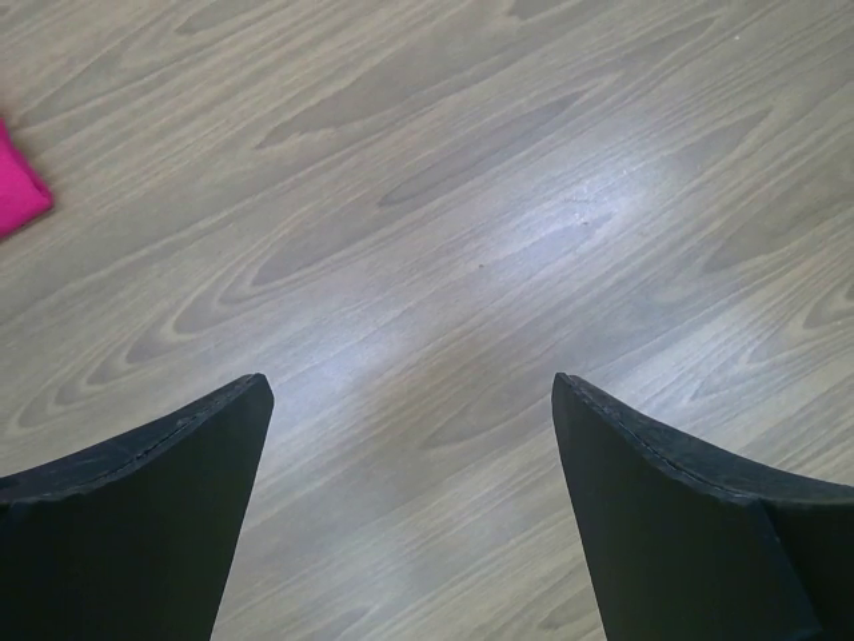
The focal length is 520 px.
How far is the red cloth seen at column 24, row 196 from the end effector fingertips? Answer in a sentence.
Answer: The gap between the jaw tips and the red cloth is about 30 cm.
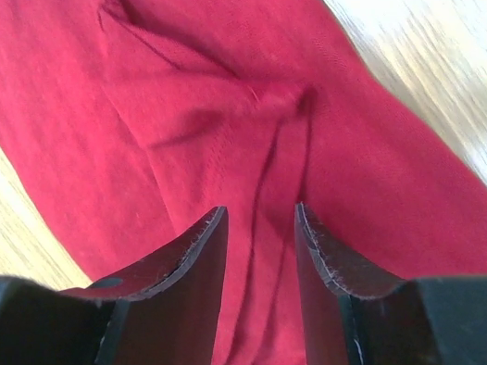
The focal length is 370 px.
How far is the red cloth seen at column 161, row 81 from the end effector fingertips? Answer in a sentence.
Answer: The gap between the jaw tips and the red cloth is about 7 cm.
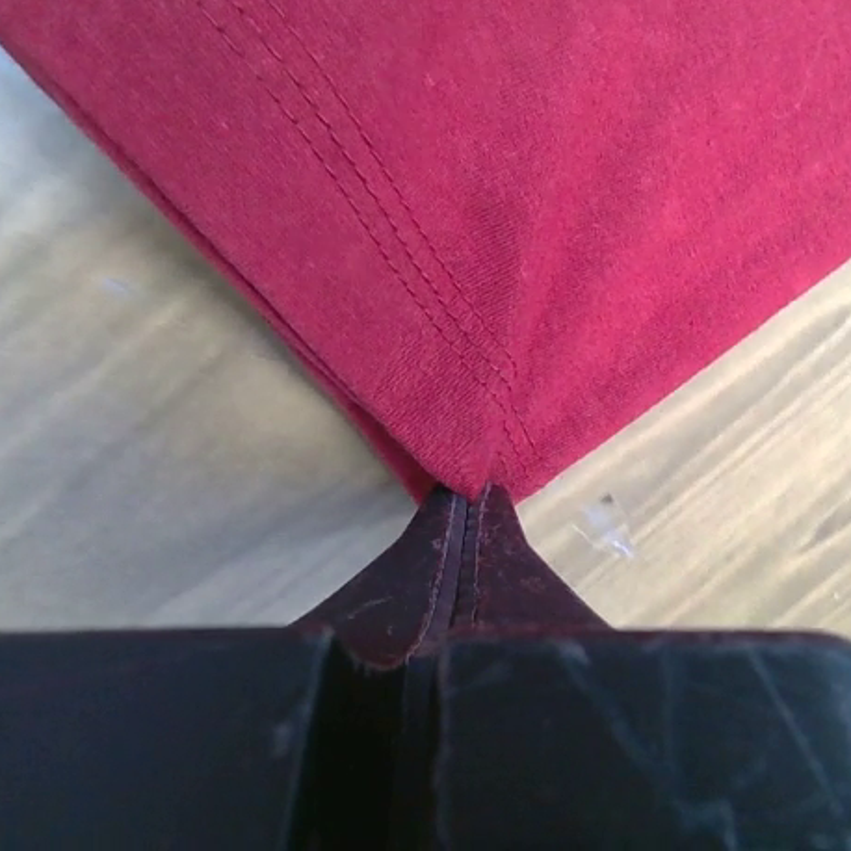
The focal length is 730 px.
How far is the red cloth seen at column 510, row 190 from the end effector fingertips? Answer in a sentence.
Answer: The gap between the jaw tips and the red cloth is about 6 cm.
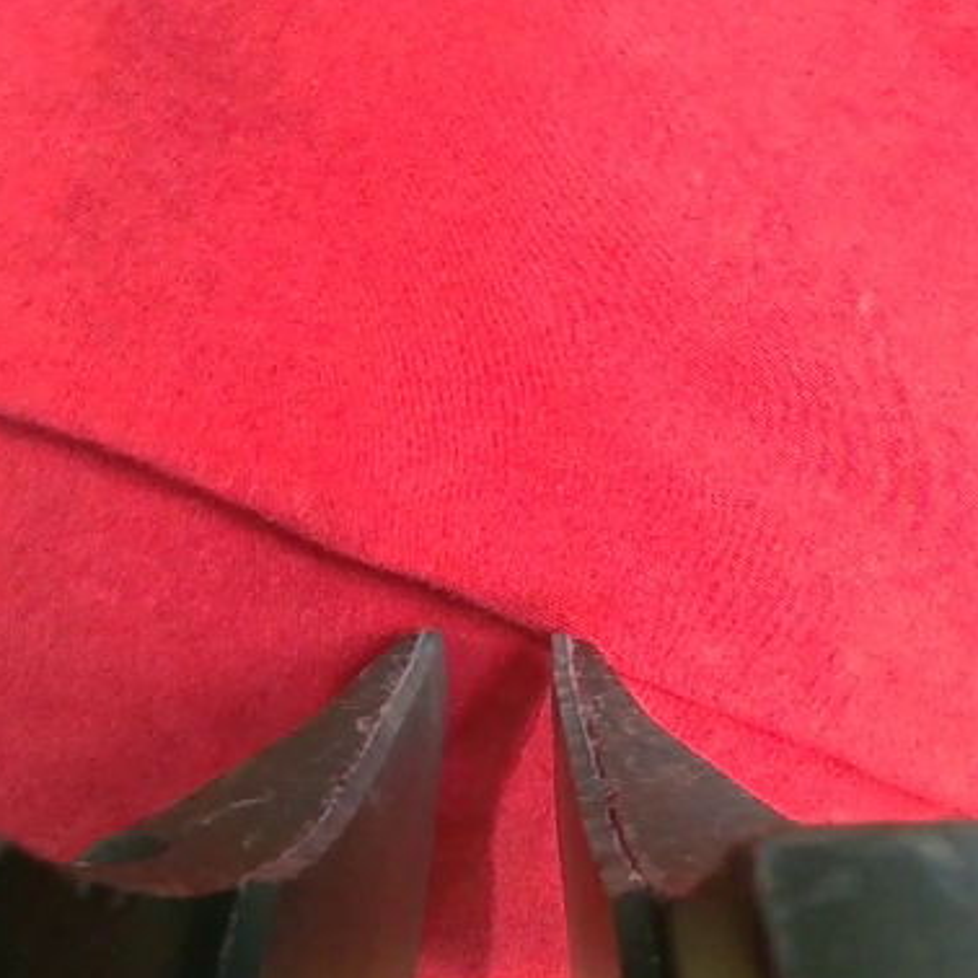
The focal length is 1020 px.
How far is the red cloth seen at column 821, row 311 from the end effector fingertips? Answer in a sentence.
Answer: The gap between the jaw tips and the red cloth is about 7 cm.
